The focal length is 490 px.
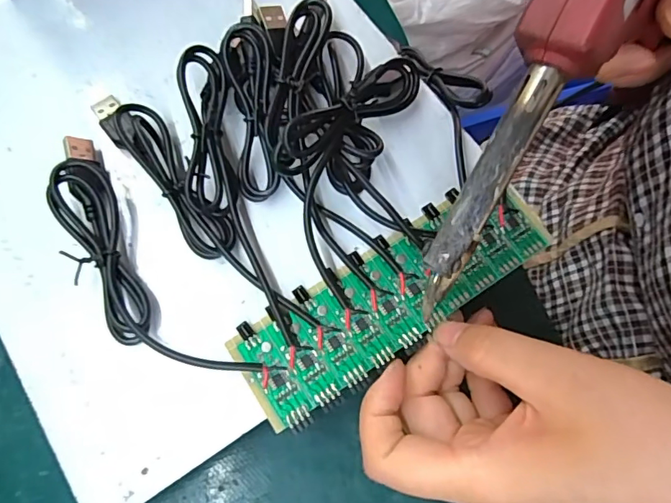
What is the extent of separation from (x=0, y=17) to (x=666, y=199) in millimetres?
329

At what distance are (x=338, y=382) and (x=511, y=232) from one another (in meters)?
0.099

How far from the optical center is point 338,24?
25.5 cm

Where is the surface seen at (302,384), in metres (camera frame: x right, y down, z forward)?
(-0.013, 0.053, 0.198)

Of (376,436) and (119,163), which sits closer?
(376,436)

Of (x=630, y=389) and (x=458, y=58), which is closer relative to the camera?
(x=630, y=389)

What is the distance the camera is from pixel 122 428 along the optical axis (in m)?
0.196

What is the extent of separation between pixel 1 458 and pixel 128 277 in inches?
4.11

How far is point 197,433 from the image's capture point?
19.5 cm

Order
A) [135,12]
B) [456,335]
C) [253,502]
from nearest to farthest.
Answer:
[456,335]
[253,502]
[135,12]

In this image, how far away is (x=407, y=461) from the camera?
0.167 meters

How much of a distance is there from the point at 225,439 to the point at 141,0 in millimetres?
224

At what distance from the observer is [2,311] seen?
0.682 feet

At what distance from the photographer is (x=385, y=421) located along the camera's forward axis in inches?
7.00

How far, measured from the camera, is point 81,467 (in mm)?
190

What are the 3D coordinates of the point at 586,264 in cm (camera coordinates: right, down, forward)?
(15.9, 0.8, 31.4)

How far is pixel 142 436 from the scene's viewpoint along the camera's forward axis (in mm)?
195

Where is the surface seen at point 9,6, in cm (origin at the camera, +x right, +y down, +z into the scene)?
(-16.9, -12.7, 25.7)

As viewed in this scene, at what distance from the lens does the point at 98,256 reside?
0.672 ft

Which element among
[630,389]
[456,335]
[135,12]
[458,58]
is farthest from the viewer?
[458,58]

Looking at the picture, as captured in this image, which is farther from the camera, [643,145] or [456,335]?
[643,145]

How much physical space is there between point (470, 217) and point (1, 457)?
22.9cm

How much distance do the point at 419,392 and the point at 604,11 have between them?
0.481ft
